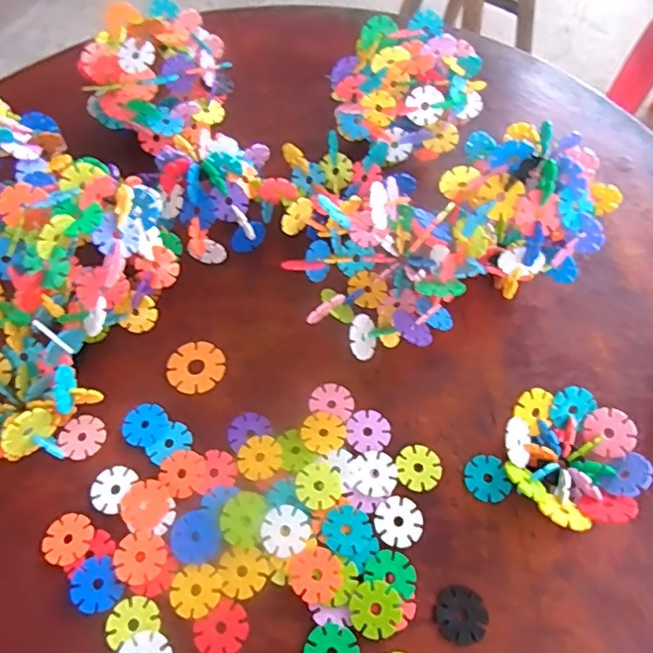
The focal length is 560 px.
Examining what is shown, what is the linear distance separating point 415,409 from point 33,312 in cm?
27.6

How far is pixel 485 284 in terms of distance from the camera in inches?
18.68

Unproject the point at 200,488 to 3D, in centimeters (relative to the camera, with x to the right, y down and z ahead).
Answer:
(-8.6, 11.1, 38.7)

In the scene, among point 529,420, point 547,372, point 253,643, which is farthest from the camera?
point 547,372

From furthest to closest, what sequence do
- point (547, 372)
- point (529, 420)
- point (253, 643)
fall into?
point (547, 372) → point (529, 420) → point (253, 643)

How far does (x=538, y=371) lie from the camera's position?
435 mm

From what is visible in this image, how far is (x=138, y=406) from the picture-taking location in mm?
417

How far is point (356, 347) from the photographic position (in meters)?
0.397

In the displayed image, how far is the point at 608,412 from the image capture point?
0.378 m

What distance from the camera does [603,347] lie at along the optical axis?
445 millimetres

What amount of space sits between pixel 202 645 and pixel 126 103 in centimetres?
42.7

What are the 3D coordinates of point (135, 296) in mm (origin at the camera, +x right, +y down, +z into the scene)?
(-141, -22, 412)

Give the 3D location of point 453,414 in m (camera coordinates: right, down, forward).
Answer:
(0.093, 0.065, 0.415)

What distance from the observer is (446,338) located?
17.49 inches

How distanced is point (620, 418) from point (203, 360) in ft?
0.982

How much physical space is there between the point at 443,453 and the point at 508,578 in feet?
0.286

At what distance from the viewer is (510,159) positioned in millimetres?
389

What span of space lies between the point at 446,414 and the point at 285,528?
0.141 meters

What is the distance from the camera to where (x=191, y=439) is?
1.334ft

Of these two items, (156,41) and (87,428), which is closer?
(87,428)

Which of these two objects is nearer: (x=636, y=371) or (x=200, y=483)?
(x=200, y=483)

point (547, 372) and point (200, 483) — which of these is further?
point (547, 372)

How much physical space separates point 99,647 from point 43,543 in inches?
2.98
